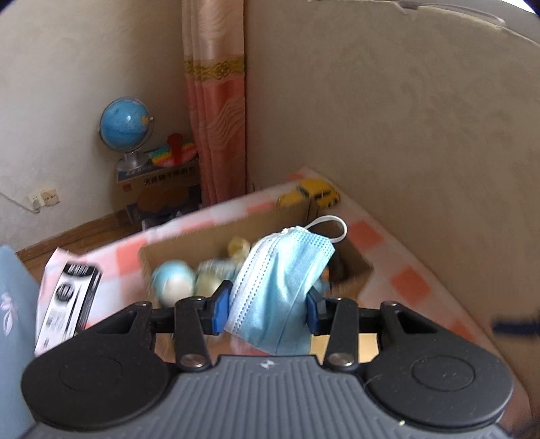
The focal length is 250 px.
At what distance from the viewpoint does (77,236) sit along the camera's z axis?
1030mm

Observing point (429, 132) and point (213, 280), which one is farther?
point (429, 132)

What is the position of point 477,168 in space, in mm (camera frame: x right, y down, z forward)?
(255, -71, 219)

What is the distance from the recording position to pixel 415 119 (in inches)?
11.03

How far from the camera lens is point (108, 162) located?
93.9cm

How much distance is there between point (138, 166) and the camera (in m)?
0.883

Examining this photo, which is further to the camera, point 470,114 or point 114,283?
point 114,283

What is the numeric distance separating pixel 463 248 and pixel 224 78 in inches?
27.17

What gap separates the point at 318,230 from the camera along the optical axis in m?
0.333

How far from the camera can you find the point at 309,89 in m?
0.453

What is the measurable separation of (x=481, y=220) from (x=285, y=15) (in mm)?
546

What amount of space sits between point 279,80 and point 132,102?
56.1 cm

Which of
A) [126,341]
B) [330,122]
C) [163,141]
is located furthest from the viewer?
[163,141]

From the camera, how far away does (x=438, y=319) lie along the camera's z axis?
26.3 cm

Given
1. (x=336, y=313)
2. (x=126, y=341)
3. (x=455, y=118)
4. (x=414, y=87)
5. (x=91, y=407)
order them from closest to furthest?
1. (x=91, y=407)
2. (x=126, y=341)
3. (x=336, y=313)
4. (x=455, y=118)
5. (x=414, y=87)

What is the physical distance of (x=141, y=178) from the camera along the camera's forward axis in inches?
33.18

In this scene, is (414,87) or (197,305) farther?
(414,87)

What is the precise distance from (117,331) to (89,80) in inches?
42.54

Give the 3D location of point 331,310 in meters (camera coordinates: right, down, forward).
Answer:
(0.028, 0.037, 0.105)

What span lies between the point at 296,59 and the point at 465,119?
1.220 feet

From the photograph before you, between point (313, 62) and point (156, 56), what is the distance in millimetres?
743

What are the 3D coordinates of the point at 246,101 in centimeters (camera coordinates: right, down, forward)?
(-6.7, -39.1, 71.5)

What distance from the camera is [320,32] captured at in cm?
35.6
